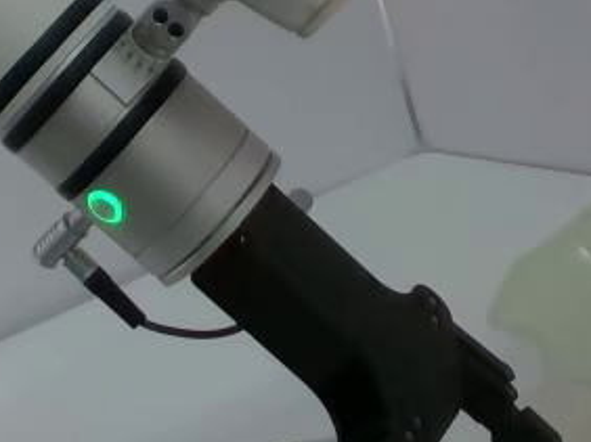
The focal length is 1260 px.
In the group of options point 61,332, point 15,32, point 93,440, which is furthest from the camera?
point 61,332

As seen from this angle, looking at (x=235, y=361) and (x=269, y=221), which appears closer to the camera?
(x=269, y=221)

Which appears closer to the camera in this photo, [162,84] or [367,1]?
[162,84]

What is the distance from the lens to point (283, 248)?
1.316 feet

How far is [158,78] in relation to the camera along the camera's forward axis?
39.1 centimetres

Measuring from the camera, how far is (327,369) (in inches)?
16.04

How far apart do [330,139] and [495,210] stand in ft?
0.609

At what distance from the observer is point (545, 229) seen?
78.8 cm

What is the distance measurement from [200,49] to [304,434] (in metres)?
0.393

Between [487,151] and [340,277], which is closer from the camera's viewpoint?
[340,277]

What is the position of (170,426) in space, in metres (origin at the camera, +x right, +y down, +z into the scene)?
(-0.067, 0.110, 0.678)

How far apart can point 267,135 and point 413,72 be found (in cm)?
12.5

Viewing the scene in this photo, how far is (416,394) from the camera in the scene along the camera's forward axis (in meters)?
0.407

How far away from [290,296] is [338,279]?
1.7 cm

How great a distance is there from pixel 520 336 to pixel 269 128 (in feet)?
1.460

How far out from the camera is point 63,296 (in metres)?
0.924

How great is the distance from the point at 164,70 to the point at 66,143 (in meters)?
0.038

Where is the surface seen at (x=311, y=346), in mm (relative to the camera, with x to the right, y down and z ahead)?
(5, 40, 406)

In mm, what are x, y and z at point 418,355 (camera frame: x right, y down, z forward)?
(39, 43, 413)

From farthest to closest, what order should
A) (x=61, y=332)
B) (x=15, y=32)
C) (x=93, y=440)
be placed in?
1. (x=61, y=332)
2. (x=93, y=440)
3. (x=15, y=32)

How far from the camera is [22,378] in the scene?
2.680 feet

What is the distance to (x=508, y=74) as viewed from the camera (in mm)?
885

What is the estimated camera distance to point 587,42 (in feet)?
2.621
